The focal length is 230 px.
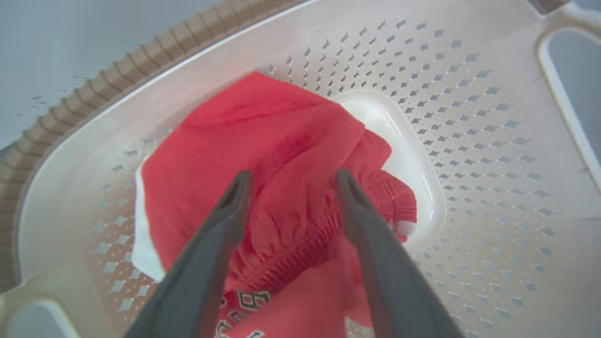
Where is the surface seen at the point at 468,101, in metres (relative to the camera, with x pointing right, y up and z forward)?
(0.135, 0.048, 0.182)

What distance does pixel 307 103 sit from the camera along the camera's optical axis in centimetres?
15.3

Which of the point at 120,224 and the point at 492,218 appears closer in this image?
the point at 120,224

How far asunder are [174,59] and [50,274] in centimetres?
11.6

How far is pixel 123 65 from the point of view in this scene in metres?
0.090

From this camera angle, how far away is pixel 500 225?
192 millimetres

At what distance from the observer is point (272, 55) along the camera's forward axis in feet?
0.431

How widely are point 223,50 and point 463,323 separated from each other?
23.3 cm

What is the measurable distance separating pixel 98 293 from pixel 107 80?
11.1cm

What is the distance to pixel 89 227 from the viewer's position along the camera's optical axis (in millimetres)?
121

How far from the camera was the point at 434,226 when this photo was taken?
9.64 inches

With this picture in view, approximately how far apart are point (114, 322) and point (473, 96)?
278mm

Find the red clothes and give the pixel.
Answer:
[272,126]

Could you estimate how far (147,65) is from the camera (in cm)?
9.5

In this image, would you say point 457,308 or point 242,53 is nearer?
point 242,53

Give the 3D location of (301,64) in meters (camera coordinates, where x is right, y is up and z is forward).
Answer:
(0.001, 0.064, 0.152)

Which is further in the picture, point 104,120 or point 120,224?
point 120,224

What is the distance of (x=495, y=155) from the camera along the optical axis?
18.2 cm
